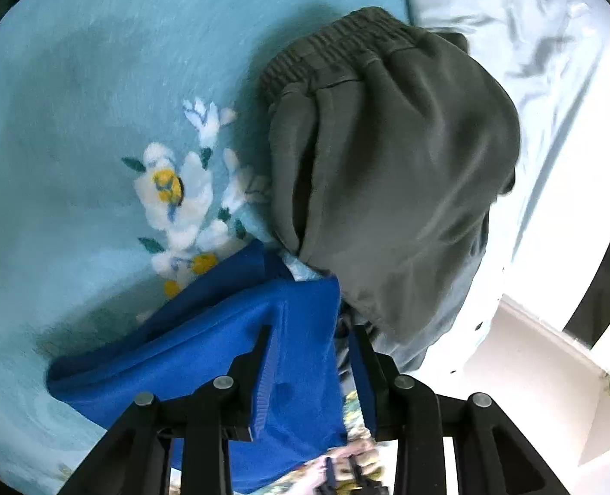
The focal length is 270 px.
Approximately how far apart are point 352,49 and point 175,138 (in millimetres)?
119

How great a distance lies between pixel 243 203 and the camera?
184 millimetres

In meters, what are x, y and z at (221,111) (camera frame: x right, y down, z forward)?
(-0.053, -0.087, 0.148)

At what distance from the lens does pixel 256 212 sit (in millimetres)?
194

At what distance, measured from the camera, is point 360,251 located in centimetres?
18.8

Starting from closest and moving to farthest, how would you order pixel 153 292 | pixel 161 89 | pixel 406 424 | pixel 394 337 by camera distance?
pixel 406 424 < pixel 161 89 < pixel 153 292 < pixel 394 337

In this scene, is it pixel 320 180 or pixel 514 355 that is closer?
pixel 320 180

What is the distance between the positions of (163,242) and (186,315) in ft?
0.18

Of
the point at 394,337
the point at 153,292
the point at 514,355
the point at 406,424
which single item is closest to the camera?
the point at 406,424

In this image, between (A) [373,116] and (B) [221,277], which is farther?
(B) [221,277]

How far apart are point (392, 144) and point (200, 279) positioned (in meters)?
0.15

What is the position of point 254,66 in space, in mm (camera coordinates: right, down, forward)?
(-33, -121, 145)

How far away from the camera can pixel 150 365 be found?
0.14 metres

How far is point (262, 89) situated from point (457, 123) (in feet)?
0.42

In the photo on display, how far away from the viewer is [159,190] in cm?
14.6

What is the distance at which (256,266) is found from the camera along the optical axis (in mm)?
192

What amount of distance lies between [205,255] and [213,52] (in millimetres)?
140

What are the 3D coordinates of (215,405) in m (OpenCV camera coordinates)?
(-0.026, 0.046, 0.065)

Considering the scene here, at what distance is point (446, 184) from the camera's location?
0.16 metres

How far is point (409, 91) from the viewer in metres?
0.12

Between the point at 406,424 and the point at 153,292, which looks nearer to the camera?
the point at 406,424

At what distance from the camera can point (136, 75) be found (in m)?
0.11
